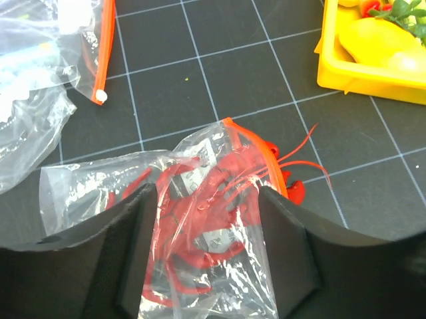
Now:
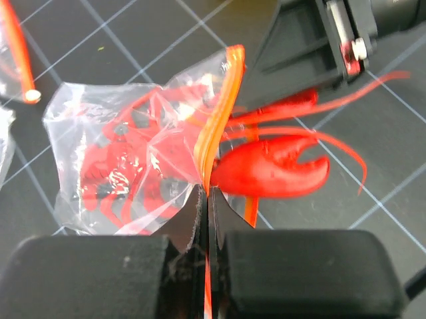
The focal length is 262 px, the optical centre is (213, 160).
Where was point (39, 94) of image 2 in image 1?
[106, 96]
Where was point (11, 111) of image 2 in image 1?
[72, 106]
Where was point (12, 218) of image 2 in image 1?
[22, 213]
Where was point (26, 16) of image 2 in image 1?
[124, 13]
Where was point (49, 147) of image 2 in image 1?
[94, 154]
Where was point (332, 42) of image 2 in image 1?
out of view
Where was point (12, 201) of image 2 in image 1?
[30, 195]
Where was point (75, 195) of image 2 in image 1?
hidden
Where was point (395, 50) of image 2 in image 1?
out of view
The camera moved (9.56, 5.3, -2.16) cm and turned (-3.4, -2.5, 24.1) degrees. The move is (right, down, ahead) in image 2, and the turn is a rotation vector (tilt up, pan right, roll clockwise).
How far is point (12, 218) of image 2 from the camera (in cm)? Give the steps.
In image 1: (22, 213)
Lens distortion: small
Corrected for the turn = (22, 213) rotated by (3.4, 2.5, -24.1) degrees = (75, 264)
Shift in x = 75 - 12 = 63 px
Pixels from centre = 75 - 213 = -138 px
Depth = (focal length * move right - pixels from centre * move ahead) / shift = (262 * 9.56 - (-138) * (-2.16)) / 63 = (2504.72 - 298.08) / 63 = 2206.64 / 63 = 35.0 cm
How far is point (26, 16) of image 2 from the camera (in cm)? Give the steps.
In image 1: (124, 13)
Lens distortion: small
Corrected for the turn = (124, 13) rotated by (3.4, 2.5, -24.1) degrees = (78, 43)
Shift in x = 78 - 26 = 52 px
Pixels from centre = 78 - 213 = -135 px
Depth = (focal length * move right - pixels from centre * move ahead) / shift = (262 * 9.56 - (-135) * (-2.16)) / 52 = (2504.72 - 291.6) / 52 = 2213.12 / 52 = 42.6 cm
